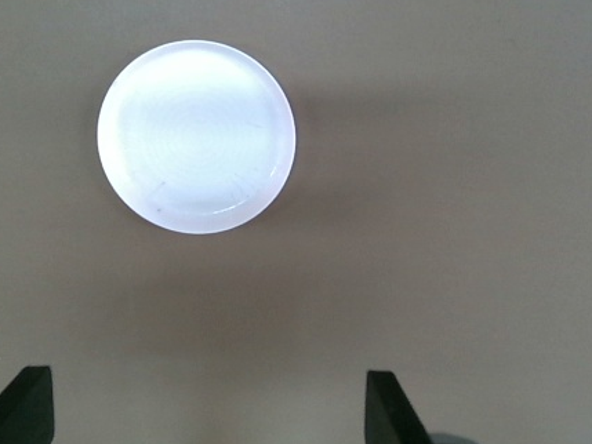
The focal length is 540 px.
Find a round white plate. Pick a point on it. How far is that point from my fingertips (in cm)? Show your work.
Where the fingertips would meet: at (214, 382), depth ≈ 16.4 cm
Round white plate: at (195, 117), depth ≈ 50.6 cm
Ahead = object depth - fingertip depth = 50.6 - 16.4 = 34.2 cm
Right of the fingertips ≈ -4.0 cm
Down from the fingertips ≈ -12.7 cm
Total distance = √(ahead² + right² + down²) = √(34.2² + (-4.0)² + (-12.7)²) = 36.7 cm
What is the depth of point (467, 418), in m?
0.611
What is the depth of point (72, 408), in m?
0.603
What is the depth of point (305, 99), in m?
0.508
